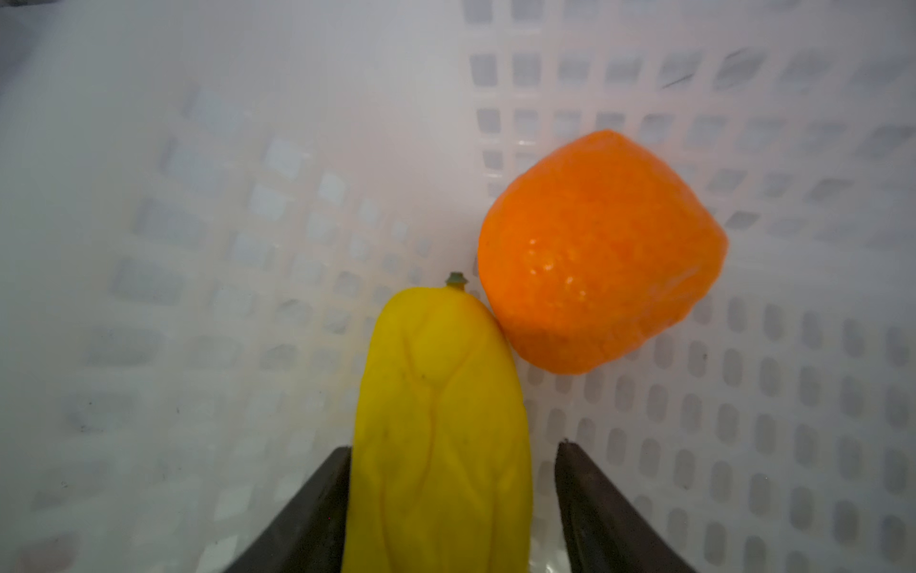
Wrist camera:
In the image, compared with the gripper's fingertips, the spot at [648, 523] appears lower.
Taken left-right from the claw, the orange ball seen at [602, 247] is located 3 centimeters right.
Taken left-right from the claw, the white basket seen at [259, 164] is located 4 centimeters left.
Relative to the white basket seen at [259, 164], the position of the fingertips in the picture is lower.
